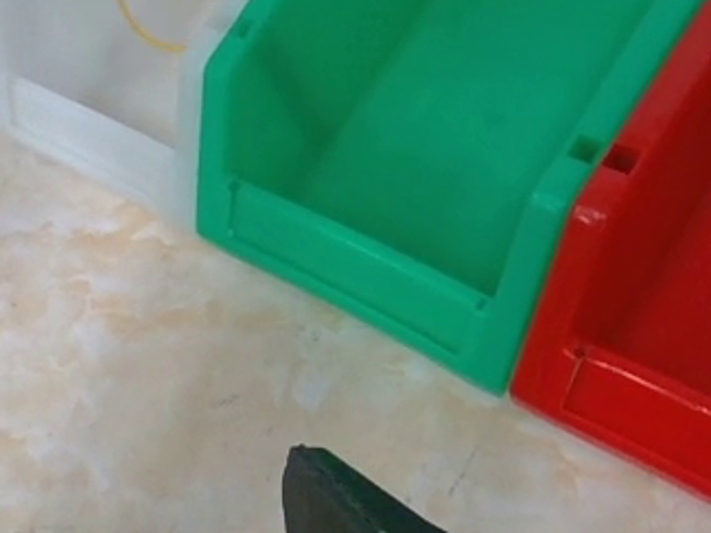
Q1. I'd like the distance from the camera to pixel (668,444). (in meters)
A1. Approx. 0.267 metres.

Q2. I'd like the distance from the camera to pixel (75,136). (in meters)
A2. Approx. 0.361 metres.

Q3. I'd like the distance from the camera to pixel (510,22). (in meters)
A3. Approx. 0.371 metres.

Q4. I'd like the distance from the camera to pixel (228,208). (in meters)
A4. Approx. 0.323 metres.

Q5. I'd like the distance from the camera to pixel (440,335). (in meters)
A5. Approx. 0.295 metres.

